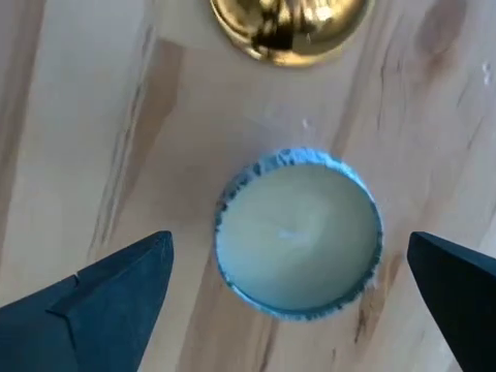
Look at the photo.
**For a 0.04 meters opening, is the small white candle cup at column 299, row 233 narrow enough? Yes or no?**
No

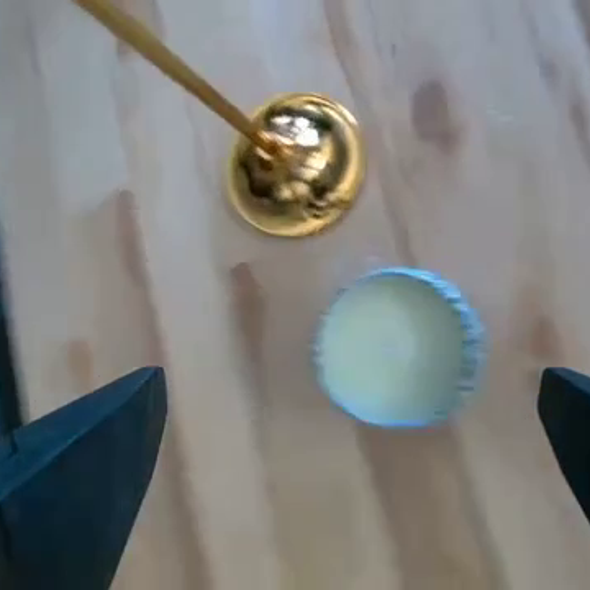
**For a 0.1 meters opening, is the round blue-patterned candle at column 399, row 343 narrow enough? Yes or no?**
Yes

